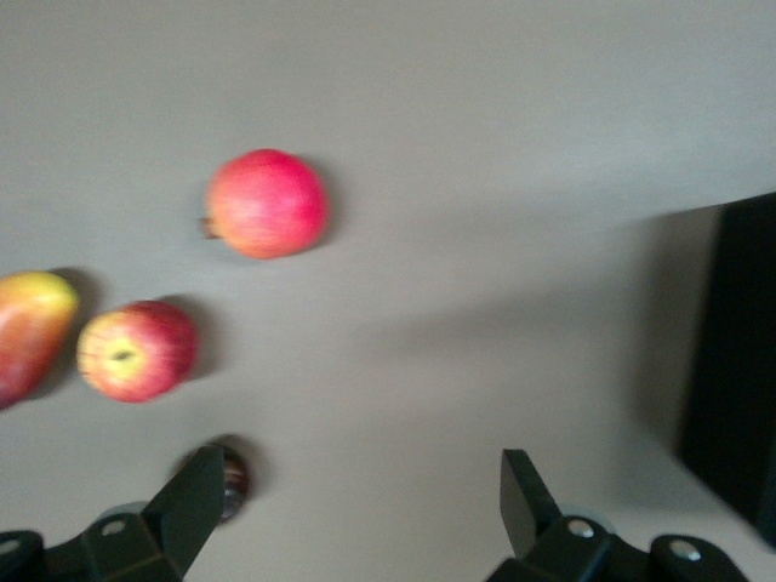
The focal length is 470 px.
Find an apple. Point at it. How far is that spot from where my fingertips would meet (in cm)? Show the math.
Where the fingertips would meet: pixel (362, 473), depth ~ 16.4 cm
Apple: pixel (138, 348), depth ~ 31.0 cm
Forward = object depth - fingertip depth = 31.0 - 16.4 = 14.6 cm
Right of the fingertips ~ -15.8 cm
Down from the fingertips ~ -2.7 cm
Total distance = sqrt(forward**2 + right**2 + down**2) = sqrt(14.6**2 + (-15.8)**2 + (-2.7)**2) = 21.7 cm
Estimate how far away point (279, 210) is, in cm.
30.1
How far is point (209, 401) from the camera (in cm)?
38.1
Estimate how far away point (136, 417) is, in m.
0.381
